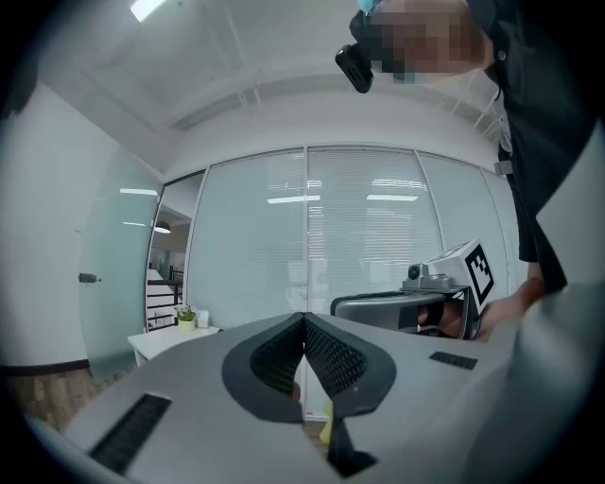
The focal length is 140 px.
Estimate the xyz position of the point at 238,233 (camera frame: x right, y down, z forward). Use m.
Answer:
(-0.527, -0.071, 1.129)

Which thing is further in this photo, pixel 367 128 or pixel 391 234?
pixel 367 128

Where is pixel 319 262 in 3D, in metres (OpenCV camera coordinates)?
(0.116, 0.135, 0.962)

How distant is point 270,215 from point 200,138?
1.945m

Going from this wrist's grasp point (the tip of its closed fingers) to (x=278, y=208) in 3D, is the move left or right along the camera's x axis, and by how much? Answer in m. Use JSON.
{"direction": "left", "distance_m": 0.198}

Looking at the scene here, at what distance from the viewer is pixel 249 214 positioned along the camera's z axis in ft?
3.792

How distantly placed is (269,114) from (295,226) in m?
1.593

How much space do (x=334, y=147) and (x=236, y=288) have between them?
148.2cm

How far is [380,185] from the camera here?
1.017m

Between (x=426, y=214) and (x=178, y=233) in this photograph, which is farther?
(x=178, y=233)

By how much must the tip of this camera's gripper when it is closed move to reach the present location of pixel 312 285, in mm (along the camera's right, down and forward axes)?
(62, 233, 824)

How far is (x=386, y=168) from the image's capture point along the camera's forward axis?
3.420 feet

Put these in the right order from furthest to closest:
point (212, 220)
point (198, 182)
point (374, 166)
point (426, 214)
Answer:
point (198, 182) > point (212, 220) > point (374, 166) > point (426, 214)

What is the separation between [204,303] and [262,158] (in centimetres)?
146.8

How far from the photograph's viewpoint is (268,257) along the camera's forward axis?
104.5 cm

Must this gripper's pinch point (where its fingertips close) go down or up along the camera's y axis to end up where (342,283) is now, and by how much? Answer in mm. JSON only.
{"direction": "down", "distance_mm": 216}

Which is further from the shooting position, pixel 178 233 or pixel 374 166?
pixel 178 233

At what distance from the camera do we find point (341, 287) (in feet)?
2.948

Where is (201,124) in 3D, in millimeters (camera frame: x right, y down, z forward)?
(-1735, -2053, 1738)

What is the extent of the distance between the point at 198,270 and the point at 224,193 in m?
0.775

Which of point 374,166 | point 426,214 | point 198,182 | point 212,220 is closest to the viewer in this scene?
point 426,214

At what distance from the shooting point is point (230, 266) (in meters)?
1.081

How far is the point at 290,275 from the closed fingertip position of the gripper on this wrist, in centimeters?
90.4

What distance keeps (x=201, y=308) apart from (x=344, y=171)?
1.703m

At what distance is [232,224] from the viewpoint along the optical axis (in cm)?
116.0

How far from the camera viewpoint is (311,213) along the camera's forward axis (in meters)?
1.054

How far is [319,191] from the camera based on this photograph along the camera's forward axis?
1085mm
